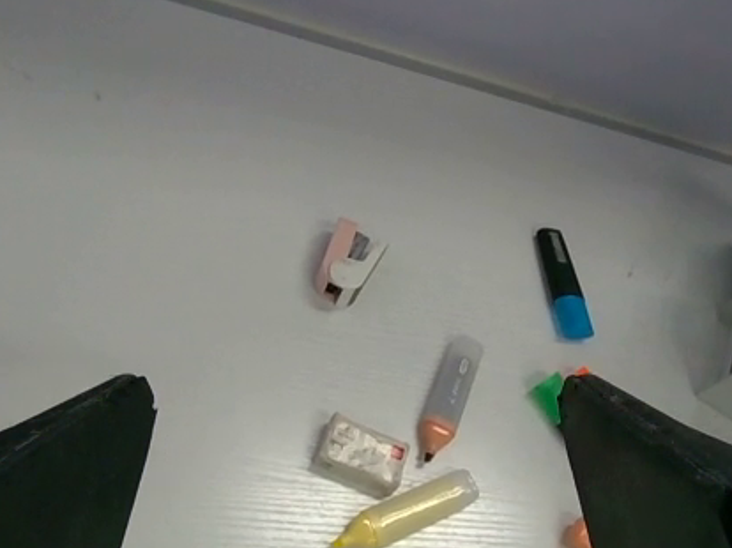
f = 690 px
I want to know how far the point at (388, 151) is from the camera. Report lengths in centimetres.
59.5 centimetres.
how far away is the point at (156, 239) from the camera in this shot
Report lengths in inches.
18.6 inches.
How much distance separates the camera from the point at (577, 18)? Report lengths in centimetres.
68.2 centimetres.
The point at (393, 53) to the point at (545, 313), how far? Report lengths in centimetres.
31.8 centimetres.
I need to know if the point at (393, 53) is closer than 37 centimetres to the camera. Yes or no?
No.
